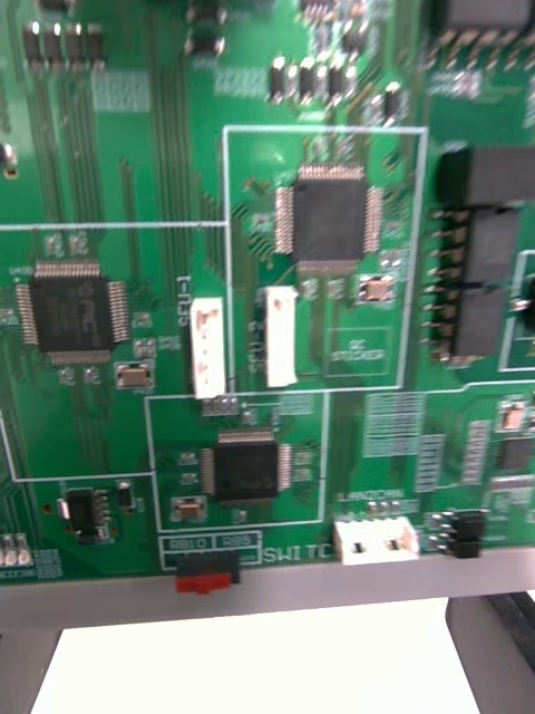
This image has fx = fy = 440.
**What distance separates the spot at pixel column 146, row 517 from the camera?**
6.9 cm

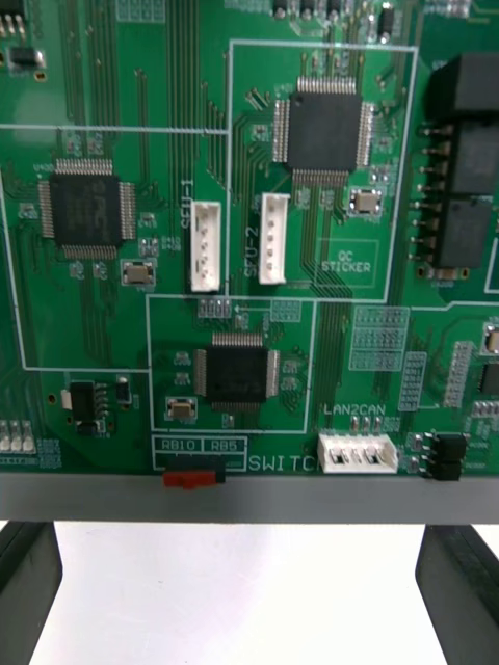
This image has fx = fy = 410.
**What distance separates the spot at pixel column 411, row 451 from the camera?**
7.2 cm

